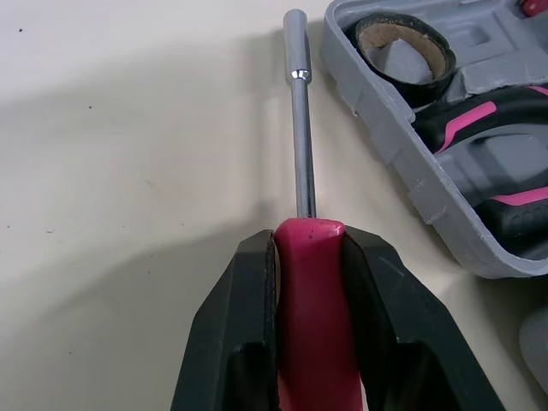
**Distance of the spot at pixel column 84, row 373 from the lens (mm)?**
89 millimeters.

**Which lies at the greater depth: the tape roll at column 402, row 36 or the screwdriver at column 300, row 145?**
The tape roll.

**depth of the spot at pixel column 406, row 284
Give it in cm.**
6.7 centimeters.

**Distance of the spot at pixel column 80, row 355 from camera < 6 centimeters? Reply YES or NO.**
NO.

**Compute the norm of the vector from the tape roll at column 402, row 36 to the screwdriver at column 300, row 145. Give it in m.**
0.071 meters.

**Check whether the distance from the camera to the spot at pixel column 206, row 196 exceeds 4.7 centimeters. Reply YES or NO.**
YES.

